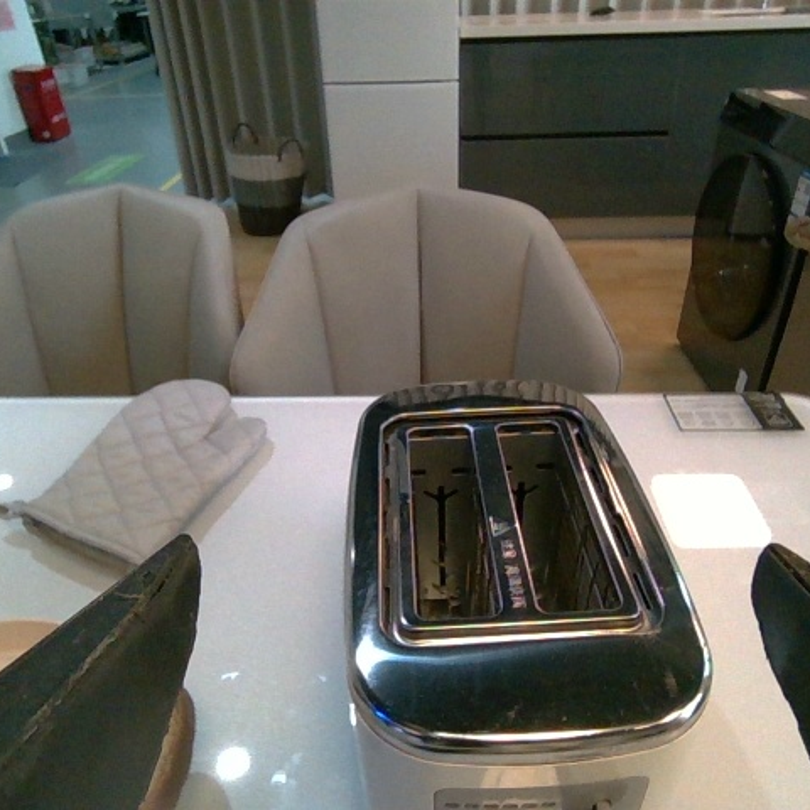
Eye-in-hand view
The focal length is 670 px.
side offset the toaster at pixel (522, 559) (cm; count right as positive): +3.9
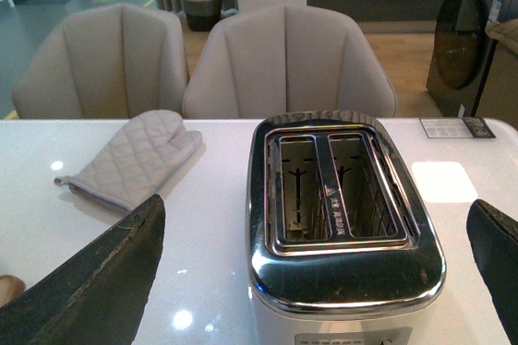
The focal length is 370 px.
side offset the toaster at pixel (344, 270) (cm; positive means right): +3.4
